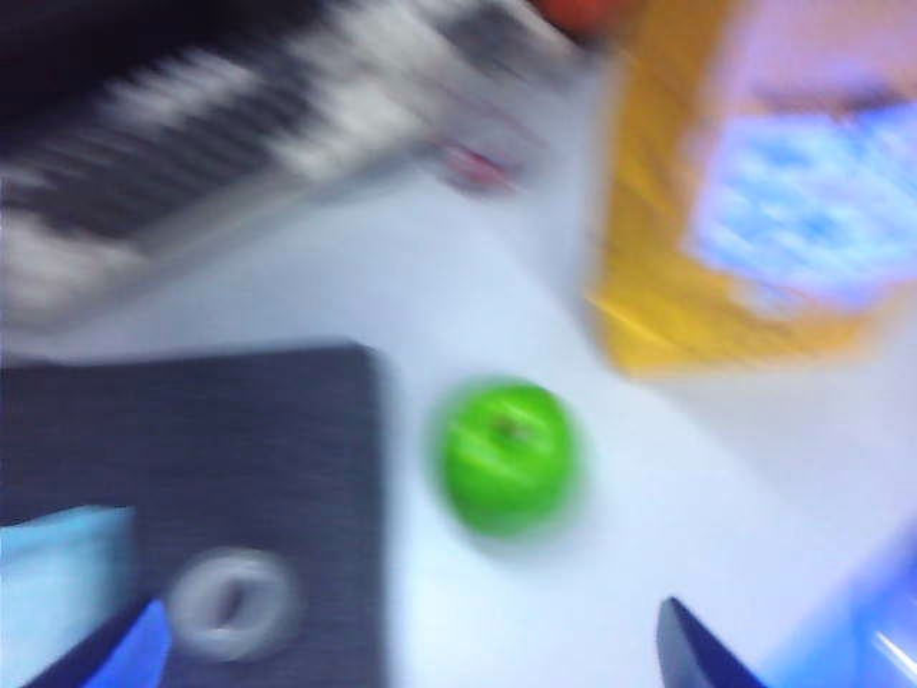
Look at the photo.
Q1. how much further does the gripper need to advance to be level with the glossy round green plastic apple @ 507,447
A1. ~0.174 meters.

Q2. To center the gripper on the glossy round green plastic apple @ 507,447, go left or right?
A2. Right.

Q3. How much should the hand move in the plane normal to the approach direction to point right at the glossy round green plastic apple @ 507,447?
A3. 0.025 meters right, then 0.106 meters down.

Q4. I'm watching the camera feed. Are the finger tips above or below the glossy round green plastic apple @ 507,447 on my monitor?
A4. Below.

